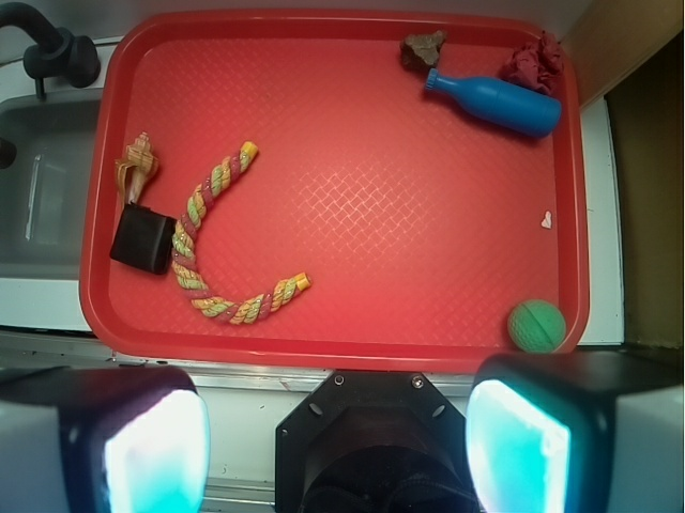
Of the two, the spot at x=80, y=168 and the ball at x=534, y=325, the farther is the spot at x=80, y=168.
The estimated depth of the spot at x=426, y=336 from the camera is 283 mm.
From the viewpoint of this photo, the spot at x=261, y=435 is 284 mm away.
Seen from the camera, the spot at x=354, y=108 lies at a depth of 302 mm.
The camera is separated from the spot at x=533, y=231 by 290 mm.
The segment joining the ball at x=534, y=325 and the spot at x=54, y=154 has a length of 441 mm.
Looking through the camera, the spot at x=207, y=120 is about 303 mm away.
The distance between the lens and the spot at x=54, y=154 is 315 mm.
